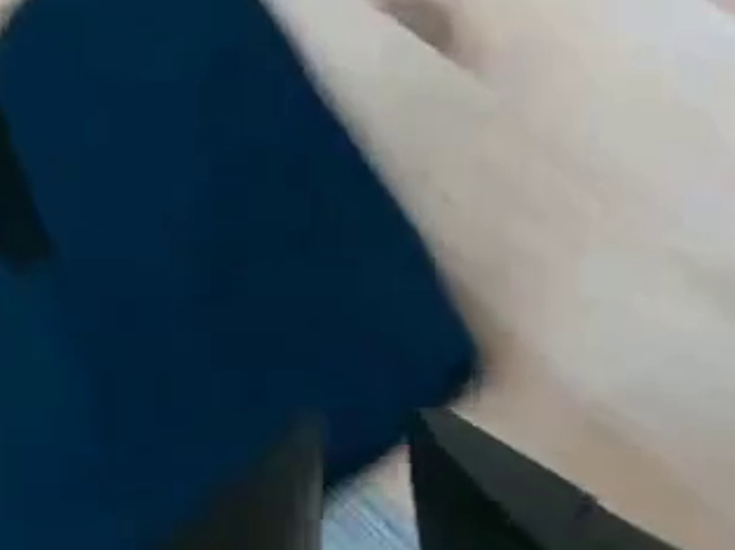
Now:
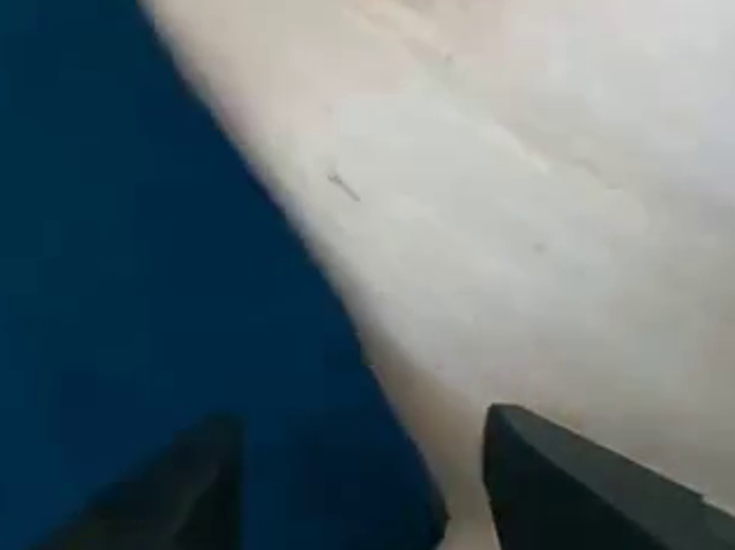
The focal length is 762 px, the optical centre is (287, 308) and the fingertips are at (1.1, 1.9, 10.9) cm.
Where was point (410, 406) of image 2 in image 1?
[463, 308]
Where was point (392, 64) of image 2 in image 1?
[469, 115]
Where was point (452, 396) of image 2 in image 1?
[489, 302]
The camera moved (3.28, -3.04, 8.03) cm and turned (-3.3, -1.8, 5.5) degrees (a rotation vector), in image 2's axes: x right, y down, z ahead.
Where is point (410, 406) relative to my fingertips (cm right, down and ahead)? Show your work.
Match in image 1: (463, 308)
Lens distortion: small
Without the rotation = (463, 308) rotated by (3.3, 1.8, -5.5) degrees = (486, 246)
Shift in y = 246 - 406 = -160 px
Pixels from centre = 246 - 308 = -62 px
Depth = (focal length × move down - pixels from centre × move ahead) / shift = (762 × (-3.04) - (-62) × 8.03) / (-160) = (-2316.48 - (-497.86)) / (-160) = -1818.62 / (-160) = 11.4 cm
Right of the camera = (x - centre x) × depth / focal length = (410 - 287) × 11.4 / 762 = 1.8 cm
Down from the camera = (y - centre y) × depth / focal length = (406 - 308) × 11.4 / 762 = 1.5 cm
From the fingertips = (right, down, depth) - fingertips = (1.8, 1.5, 11.4) - (1.1, 1.9, 10.9) = (0.7, -0.4, 0.5) cm
Between the fingers? maybe
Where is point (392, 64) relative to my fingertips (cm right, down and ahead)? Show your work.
Match in image 1: (469, 115)
Lens distortion: small
Without the rotation = (469, 115) rotated by (3.3, 1.8, -5.5) degrees = (476, 48)
Shift in x = 476 - 392 = 84 px
Pixels from centre = 476 - 287 = 189 px
Depth = (focal length × move right - pixels from centre × move ahead) / shift = (762 × 3.28 - 189 × 8.03) / 84 = (2499.36 - 1517.67) / 84 = 981.69 / 84 = 11.7 cm
Right of the camera = (x - centre x) × depth / focal length = (392 - 287) × 11.7 / 762 = 1.6 cm
Down from the camera = (y - centre y) × depth / focal length = (64 - 308) × 11.7 / 762 = -3.7 cm
From the fingertips = (right, down, depth) - fingertips = (1.6, -3.7, 11.7) - (1.1, 1.9, 10.9) = (0.5, -5.6, 0.8) cm
Between the fingers? no
